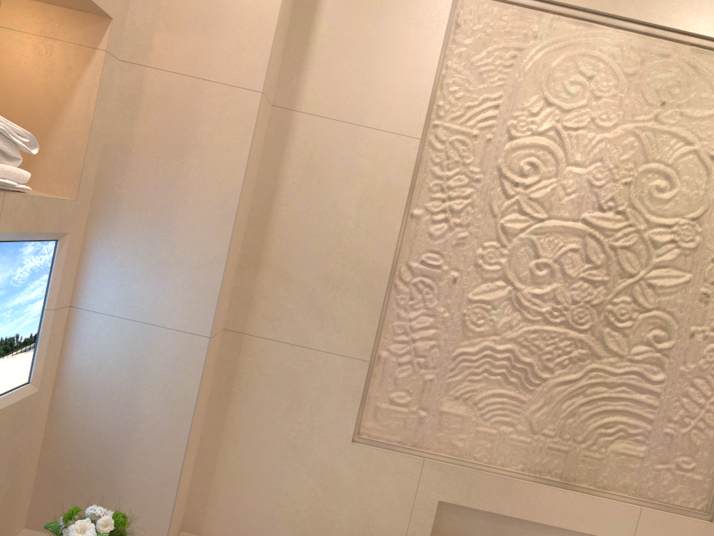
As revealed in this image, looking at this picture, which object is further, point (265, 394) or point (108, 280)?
point (265, 394)

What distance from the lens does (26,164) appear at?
1.50m

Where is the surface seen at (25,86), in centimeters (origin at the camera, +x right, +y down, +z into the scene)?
(-80, -44, 149)

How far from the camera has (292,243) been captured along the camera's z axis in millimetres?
1733

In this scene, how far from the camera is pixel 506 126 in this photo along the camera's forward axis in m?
1.74

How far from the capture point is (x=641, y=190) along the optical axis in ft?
5.75

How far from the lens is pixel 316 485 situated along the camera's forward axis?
1771 mm

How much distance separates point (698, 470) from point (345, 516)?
1030 mm

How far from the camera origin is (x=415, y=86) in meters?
1.71

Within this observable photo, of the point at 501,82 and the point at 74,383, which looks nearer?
the point at 74,383

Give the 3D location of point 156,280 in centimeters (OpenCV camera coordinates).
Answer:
(-52, 3, 159)

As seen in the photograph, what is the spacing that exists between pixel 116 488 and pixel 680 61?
1924mm

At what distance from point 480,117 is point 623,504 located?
3.86ft

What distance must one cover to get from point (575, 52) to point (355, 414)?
119cm

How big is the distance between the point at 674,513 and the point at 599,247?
2.63ft

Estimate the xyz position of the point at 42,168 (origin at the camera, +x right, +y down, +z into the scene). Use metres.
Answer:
(-0.76, -0.24, 1.50)

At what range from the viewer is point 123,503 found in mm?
1623

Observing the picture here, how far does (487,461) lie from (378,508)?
13.4 inches

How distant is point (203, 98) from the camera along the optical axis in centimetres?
156

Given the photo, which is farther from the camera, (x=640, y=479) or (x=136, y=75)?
(x=640, y=479)

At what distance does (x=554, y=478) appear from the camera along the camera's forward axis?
5.89 ft
